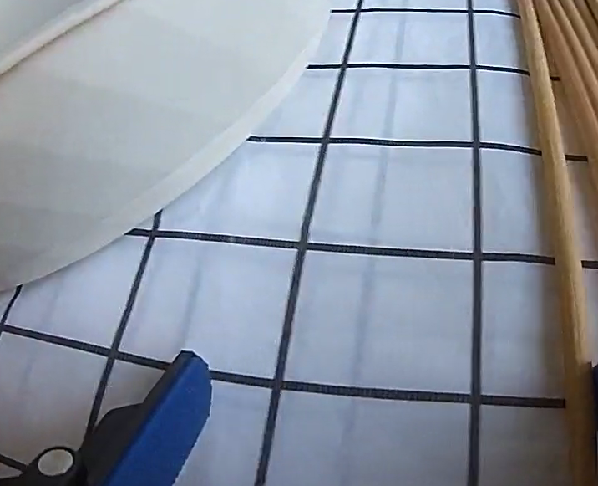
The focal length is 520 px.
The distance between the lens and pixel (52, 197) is 11 centimetres.
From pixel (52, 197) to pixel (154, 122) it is 3 centimetres.
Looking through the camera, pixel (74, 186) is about 11 centimetres away.
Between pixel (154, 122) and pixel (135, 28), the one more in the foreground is pixel (135, 28).
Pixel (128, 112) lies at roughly 11 centimetres from the camera.
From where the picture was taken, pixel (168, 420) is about 10 centimetres away.
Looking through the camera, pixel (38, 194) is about 11 centimetres away.
